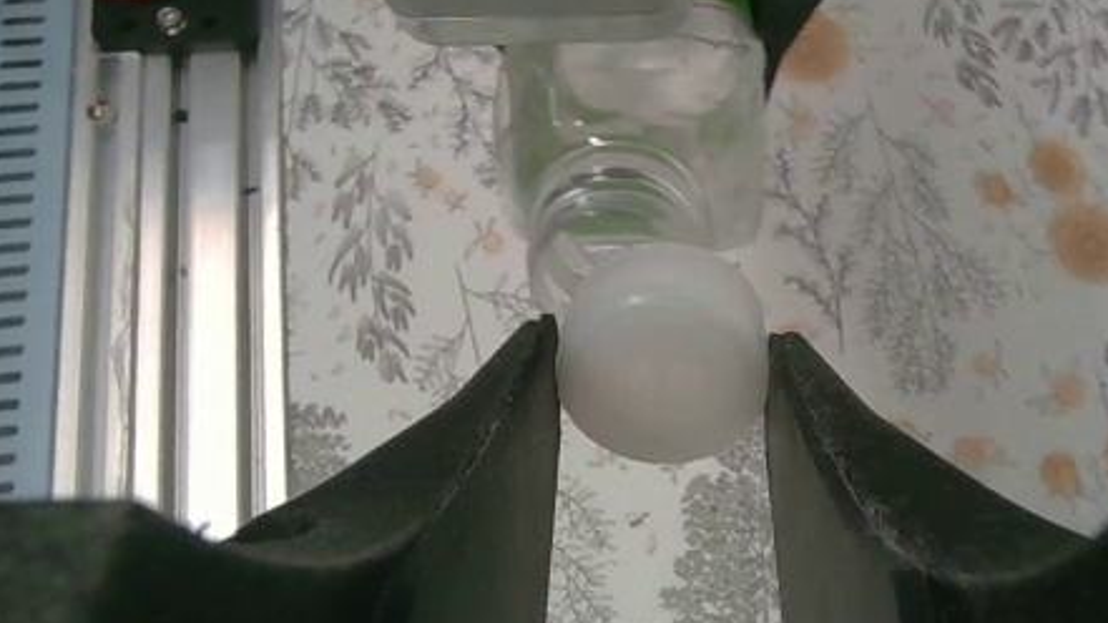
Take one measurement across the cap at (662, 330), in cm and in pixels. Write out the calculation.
Real span ≈ 3.2 cm
Edge pixels: (662, 244), (662, 463)
Span in pixels = 463 - 244 = 219 px
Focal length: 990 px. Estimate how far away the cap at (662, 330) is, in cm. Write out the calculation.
Distance = focal length × real span / span in pixels = 990 × 3.2 / 219 = 14.5 cm
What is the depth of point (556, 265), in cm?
15.9
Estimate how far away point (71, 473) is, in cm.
38.6
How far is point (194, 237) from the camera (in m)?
0.426
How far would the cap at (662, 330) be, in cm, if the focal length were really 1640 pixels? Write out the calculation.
Distance = focal length × real span / span in pixels = 1640 × 3.2 / 219 = 24.0 cm
